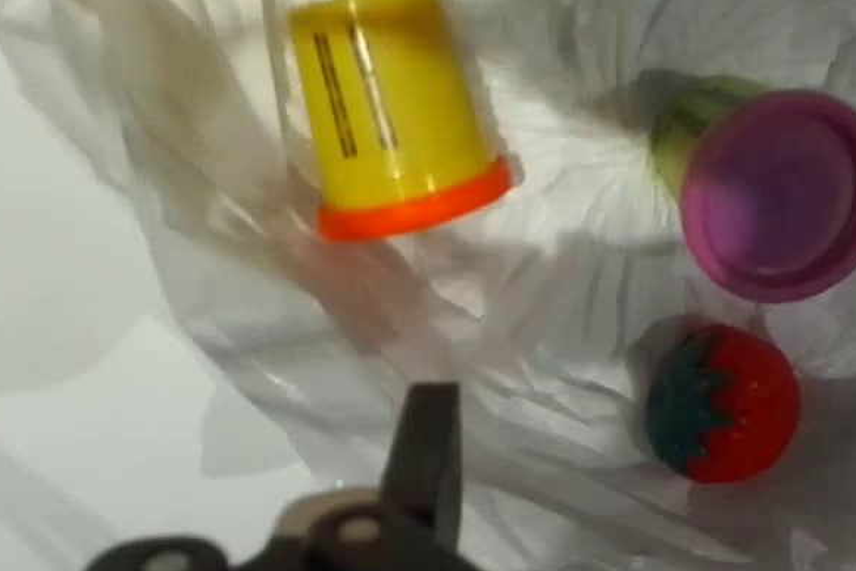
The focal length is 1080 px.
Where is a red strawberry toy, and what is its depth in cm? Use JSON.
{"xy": [728, 403], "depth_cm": 29.5}
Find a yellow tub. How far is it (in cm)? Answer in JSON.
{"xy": [397, 100], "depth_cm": 25.2}
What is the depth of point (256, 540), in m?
0.354
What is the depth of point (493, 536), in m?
0.245
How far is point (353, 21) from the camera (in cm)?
24.8
